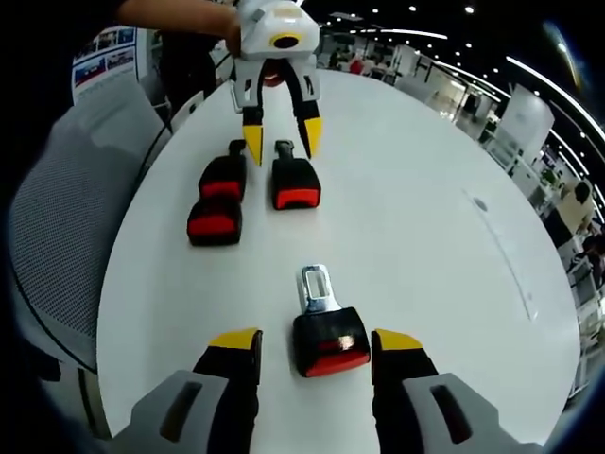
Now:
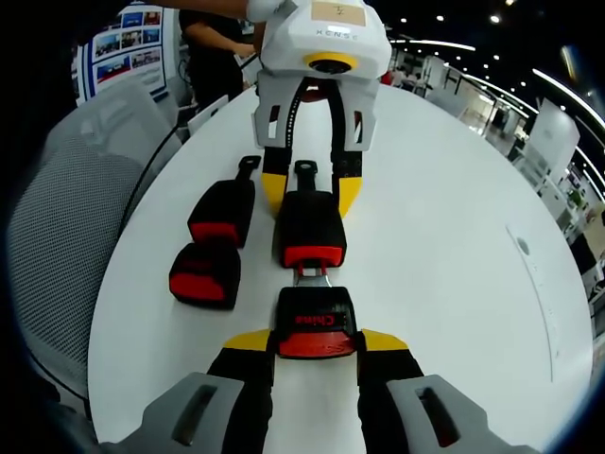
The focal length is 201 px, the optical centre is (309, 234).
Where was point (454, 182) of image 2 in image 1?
[412, 153]
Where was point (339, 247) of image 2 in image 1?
[315, 189]
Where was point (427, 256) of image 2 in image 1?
[387, 204]
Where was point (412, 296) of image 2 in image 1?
[377, 230]
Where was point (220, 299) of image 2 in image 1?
[232, 231]
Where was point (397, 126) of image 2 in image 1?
[362, 110]
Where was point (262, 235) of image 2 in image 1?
[255, 193]
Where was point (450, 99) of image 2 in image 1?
[419, 86]
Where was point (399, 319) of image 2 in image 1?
[368, 245]
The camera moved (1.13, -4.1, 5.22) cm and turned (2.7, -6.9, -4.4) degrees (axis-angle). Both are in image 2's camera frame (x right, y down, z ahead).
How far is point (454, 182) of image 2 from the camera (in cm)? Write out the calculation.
Same point in image 1: (412, 153)
Lens distortion: too large to triangulate
Depth by eye: about 27.9 cm
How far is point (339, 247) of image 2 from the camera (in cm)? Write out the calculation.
Same point in image 1: (315, 189)
Lens distortion: small
Corrected for the turn = (315, 189) rotated by (-2.7, 6.9, 4.4) degrees = (342, 200)
Shift in y = 200 - 247 = -47 px
Pixels from centre = 200 - 234 = -34 px
Depth = (focal length * move down - pixels from centre * move ahead) / shift = (201 * (-4.1) - (-34) * 5.22) / (-47) = (-824.1 - (-177.48)) / (-47) = -646.62 / (-47) = 13.8 cm
